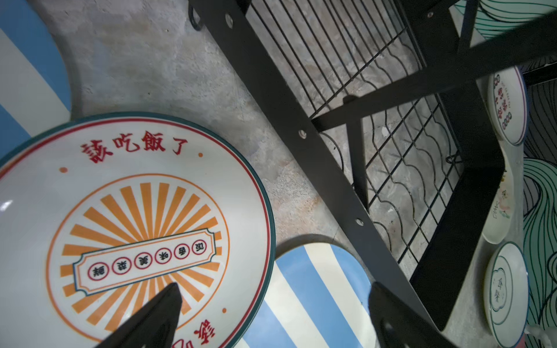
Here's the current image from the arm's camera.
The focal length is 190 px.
From the camera's point of view, is pixel column 229, row 28 more than 310 mm away? -> Nope
which one closer to camera, pixel column 186, row 172 or pixel column 79, row 130? -> Pixel column 79, row 130
Which one is less deep in the scene, pixel column 442, row 137 or pixel column 392, row 198? -> Pixel column 392, row 198
Camera-to-pixel column 172, row 53 range? A rough figure will do. -> 178 mm
what is distance of pixel column 432, row 93 to the camera
A rough figure will do. -> 88 mm
Any idea how far pixel column 392, row 198 is from pixel column 442, row 137? A rough figure will do. -> 175 mm
If you measured straight from pixel column 186, row 172 to pixel column 432, row 93 with a ruler, what would you get? A rough figure will do. -> 174 mm
